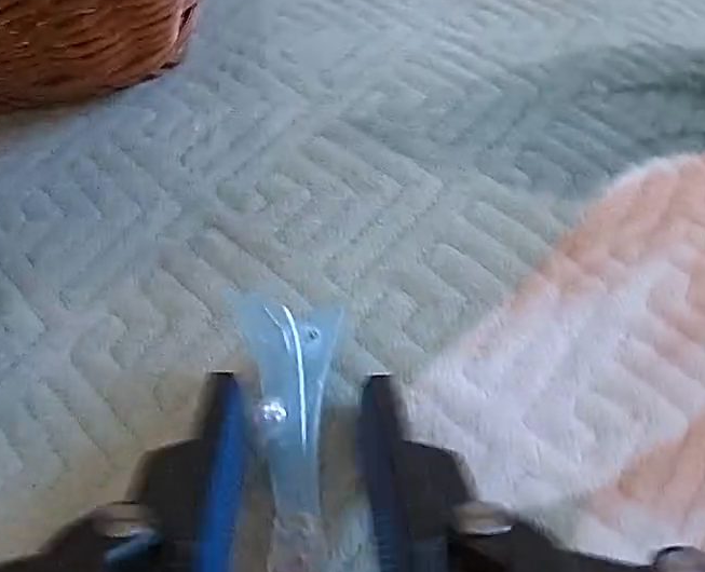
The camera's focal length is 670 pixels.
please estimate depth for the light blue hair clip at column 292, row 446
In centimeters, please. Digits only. 12.5
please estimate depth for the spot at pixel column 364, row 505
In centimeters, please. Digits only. 12.1
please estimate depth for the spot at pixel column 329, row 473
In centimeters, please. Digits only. 12.5
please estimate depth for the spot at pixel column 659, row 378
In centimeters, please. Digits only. 13.1
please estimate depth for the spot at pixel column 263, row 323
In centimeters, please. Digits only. 14.1
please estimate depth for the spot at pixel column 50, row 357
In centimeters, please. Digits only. 14.0
